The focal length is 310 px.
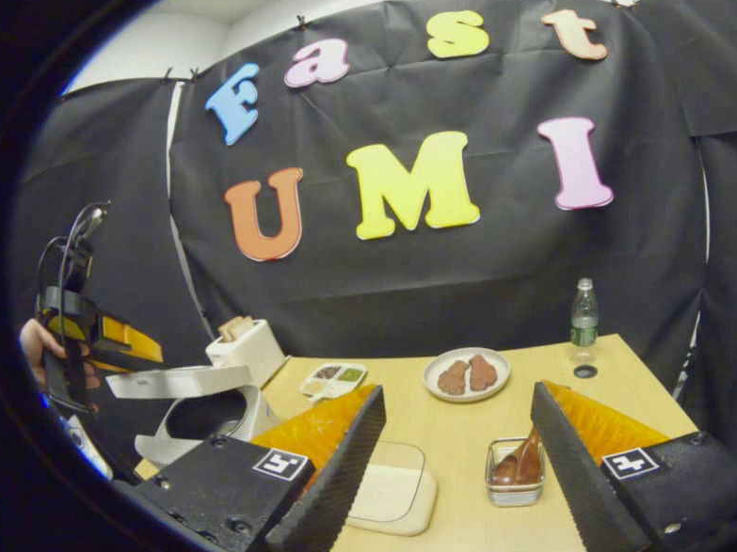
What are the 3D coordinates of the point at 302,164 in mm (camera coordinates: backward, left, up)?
(-885, 227, 388)

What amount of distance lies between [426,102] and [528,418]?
952 mm

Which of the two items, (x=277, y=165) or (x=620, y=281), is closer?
(x=620, y=281)

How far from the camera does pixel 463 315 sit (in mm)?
821

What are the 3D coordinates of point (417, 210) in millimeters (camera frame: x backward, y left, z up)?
(-823, -132, 210)

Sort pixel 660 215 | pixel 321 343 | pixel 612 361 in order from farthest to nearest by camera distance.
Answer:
pixel 321 343
pixel 660 215
pixel 612 361

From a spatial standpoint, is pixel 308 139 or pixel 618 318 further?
pixel 308 139

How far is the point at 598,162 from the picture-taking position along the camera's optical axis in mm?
594

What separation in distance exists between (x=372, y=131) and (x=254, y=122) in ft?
1.476

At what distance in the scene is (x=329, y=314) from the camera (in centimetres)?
95.2

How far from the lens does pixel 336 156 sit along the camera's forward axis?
2.819ft

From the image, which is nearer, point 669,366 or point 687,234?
point 687,234

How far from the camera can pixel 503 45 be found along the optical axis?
620 mm

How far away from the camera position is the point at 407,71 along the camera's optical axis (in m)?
0.741

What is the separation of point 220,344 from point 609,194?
1.190 metres

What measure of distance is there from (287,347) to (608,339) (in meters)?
1.006

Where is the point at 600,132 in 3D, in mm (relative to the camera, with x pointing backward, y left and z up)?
(-567, -609, 473)

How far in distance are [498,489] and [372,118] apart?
1.016 meters

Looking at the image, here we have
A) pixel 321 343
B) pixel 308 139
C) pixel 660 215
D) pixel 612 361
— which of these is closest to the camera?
pixel 612 361

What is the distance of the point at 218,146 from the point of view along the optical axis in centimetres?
94.3

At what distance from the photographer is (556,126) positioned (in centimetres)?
62.1

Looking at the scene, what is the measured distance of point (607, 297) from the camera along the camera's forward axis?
0.661 metres

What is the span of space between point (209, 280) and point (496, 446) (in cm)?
108.6
